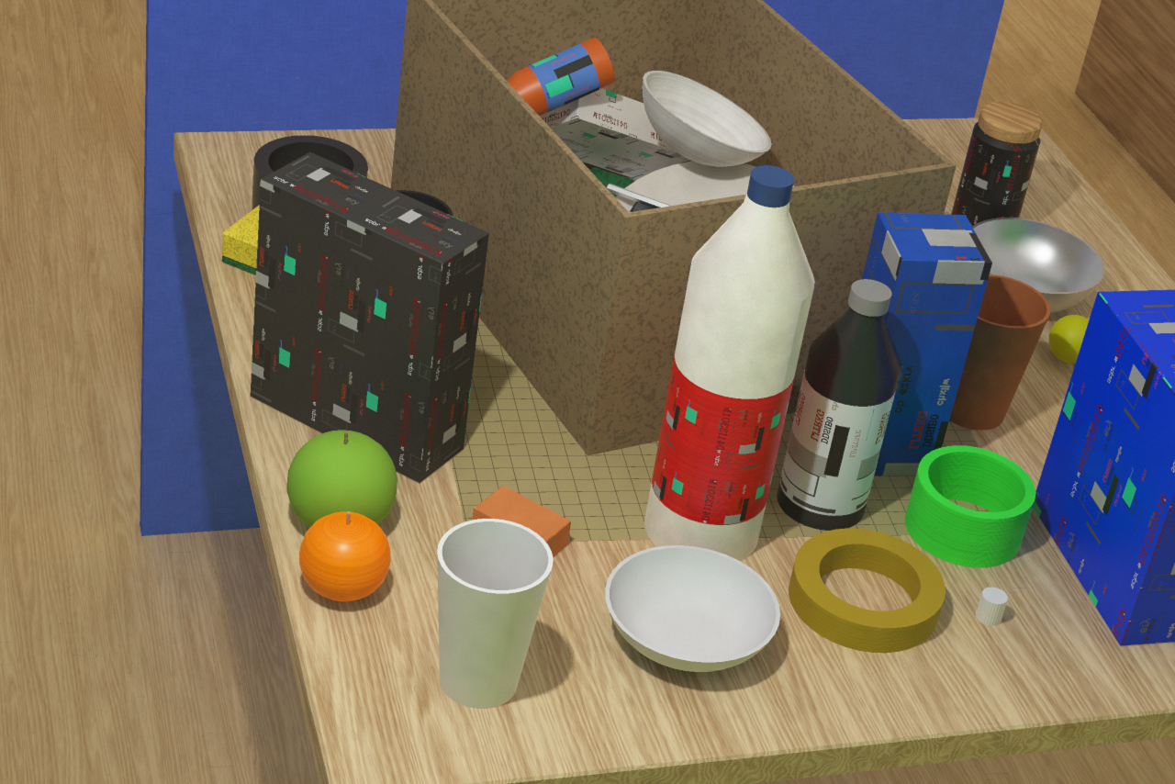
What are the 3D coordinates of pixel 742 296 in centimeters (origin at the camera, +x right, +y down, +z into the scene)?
(10.6, -6.6, 150.6)

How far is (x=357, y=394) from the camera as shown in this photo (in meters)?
1.670

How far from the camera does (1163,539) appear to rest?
5.142 feet

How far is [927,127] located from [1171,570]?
31.41 inches

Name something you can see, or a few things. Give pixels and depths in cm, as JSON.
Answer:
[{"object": "bowl", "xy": [703, 117], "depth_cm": 191.4}, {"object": "cup", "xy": [999, 352], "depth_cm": 177.5}]

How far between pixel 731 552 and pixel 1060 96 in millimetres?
2322

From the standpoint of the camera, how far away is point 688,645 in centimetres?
155.8

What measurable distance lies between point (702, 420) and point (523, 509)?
6.21 inches

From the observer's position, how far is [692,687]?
60.21 inches

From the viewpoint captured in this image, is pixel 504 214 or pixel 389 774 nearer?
pixel 389 774

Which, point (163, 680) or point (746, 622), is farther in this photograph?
point (163, 680)

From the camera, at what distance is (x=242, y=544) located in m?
2.524

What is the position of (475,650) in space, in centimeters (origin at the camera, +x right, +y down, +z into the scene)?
(-7.4, 17.1, 144.7)

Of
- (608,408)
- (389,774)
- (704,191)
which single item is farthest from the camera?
(704,191)

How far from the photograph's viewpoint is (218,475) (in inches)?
98.07

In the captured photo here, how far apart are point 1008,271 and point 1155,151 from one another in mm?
1605

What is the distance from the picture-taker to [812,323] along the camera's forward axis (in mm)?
1767

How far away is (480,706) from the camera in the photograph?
4.866 ft
